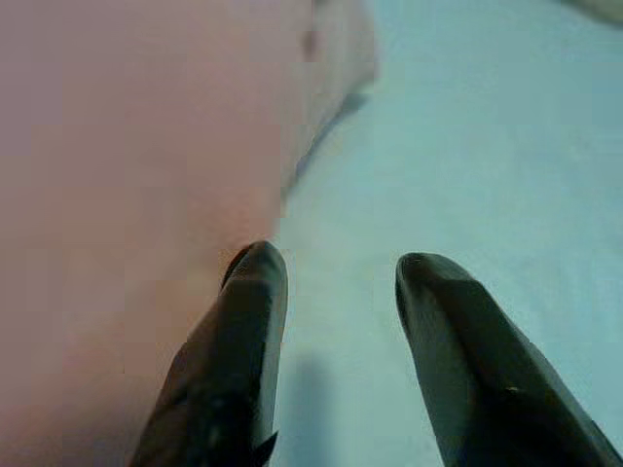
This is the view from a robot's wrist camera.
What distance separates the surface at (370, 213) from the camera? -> Around 24.2 cm.
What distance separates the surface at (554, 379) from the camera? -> Around 6.2 cm.
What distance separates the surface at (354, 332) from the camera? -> Around 18.6 cm.
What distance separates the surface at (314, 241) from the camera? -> Around 20.5 cm.
